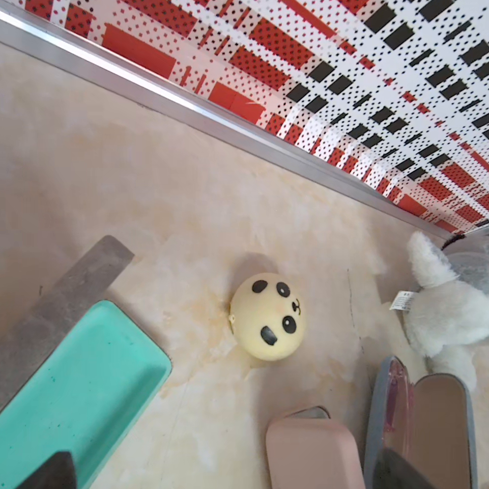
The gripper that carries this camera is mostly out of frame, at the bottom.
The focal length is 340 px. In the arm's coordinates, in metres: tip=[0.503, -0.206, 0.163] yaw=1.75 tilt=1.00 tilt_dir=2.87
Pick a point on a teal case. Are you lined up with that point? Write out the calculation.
Teal case: pixel (56, 410)
Spot straight below the gripper: (87, 446)
Offset right in the image: about -0.020 m
Offset up in the image: about 0.018 m
Image right, in the arm's axes = (cos(yaw), sin(yaw)) = (cos(1.75), sin(1.75)) = (-0.178, 0.984)
Image up, in the arm's axes = (-sin(yaw), cos(yaw)) = (-0.984, -0.178)
Move = offset right * image right + offset up * image up = -0.020 * (-0.178, 0.984) + 0.018 * (-0.984, -0.178) = (-0.014, -0.023) m
Target = tip + move = (0.503, -0.206) + (-0.014, -0.023) = (0.489, -0.229) m
Length of the move = sqrt((-0.014)^2 + (-0.023)^2) = 0.027 m
Lined up (within 0.02 m)? 0.027 >= 0.02, so no
